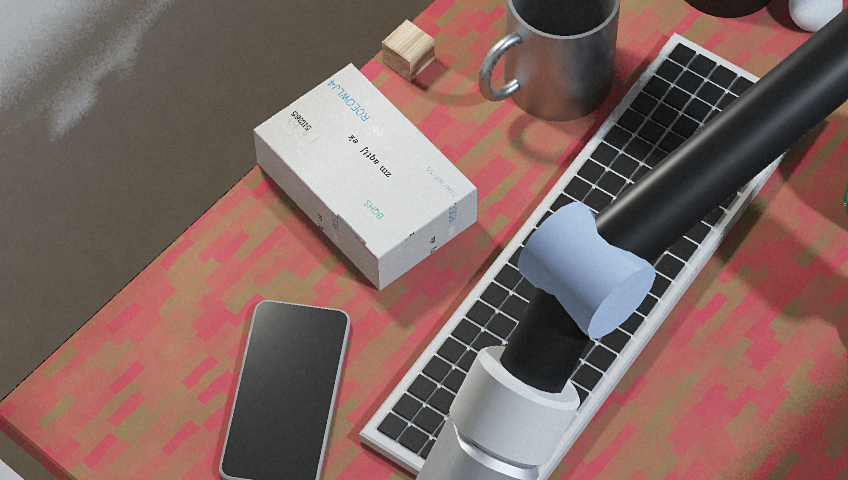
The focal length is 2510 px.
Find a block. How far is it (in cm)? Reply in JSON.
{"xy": [408, 50], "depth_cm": 197.7}
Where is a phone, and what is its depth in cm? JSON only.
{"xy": [285, 393], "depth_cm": 184.4}
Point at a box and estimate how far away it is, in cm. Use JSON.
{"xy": [366, 176], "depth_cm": 189.4}
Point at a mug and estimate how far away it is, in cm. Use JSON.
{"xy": [555, 61], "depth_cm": 190.7}
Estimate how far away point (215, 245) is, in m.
1.92
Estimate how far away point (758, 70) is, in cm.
200.0
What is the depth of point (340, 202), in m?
1.88
